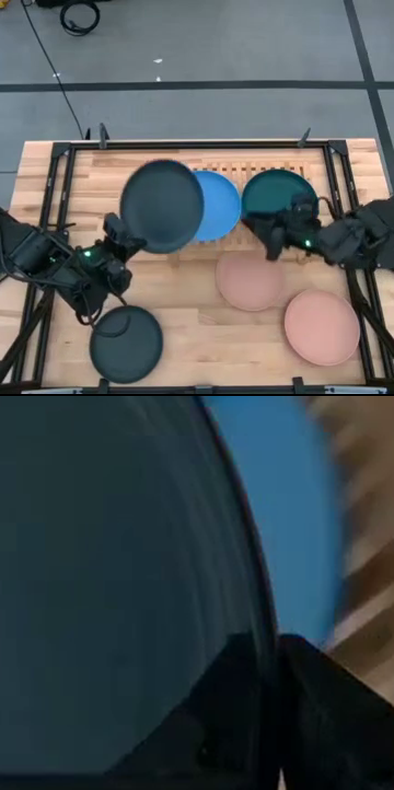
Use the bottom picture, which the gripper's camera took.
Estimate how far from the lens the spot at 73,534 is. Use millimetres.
140 millimetres
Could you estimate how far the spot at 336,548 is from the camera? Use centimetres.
24.2 centimetres
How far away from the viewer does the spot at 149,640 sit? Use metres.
0.134 metres
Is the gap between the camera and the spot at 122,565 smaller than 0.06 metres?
no
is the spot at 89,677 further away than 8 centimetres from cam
yes
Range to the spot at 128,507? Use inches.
5.1 inches
